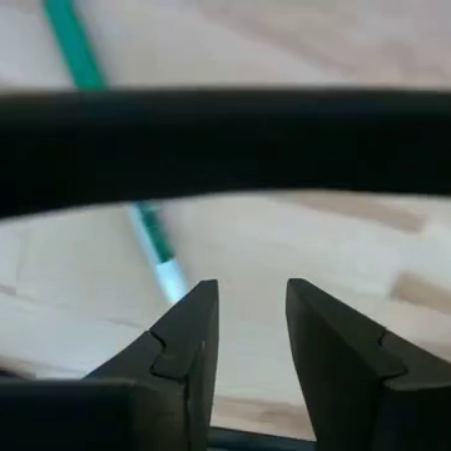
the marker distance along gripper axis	6.4 centimeters
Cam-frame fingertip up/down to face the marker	Up
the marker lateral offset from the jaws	Left by 6.4 centimeters
